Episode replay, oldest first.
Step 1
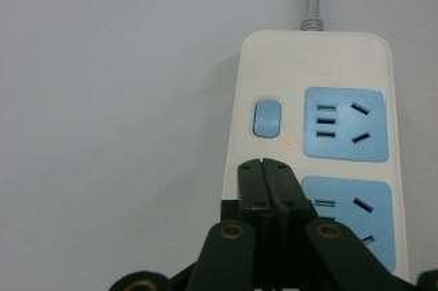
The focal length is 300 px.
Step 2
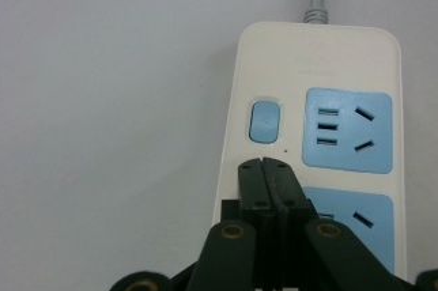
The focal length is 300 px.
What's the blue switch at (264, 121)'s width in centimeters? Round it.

1

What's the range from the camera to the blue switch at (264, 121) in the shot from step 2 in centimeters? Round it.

12

